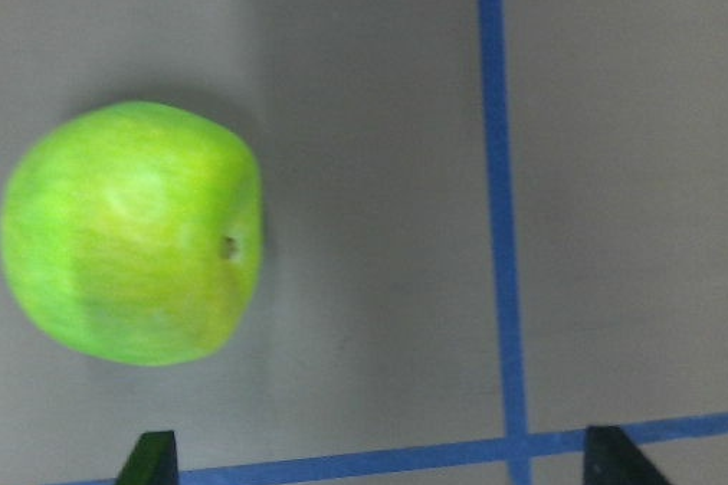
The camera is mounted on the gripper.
what correction lines the end effector up with the apple at (95, 248)? horizontal and vertical
Roughly is fine.

8cm left, 4cm up

